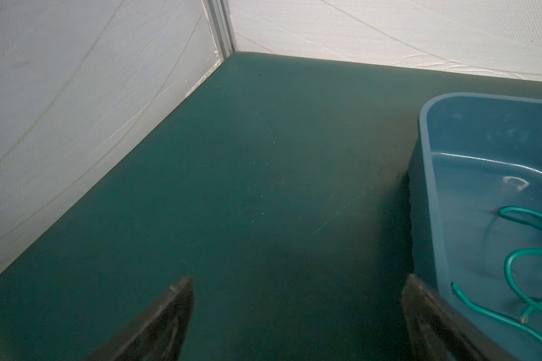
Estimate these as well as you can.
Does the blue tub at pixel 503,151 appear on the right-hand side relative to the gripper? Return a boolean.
true
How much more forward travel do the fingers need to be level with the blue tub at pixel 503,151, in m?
0.129
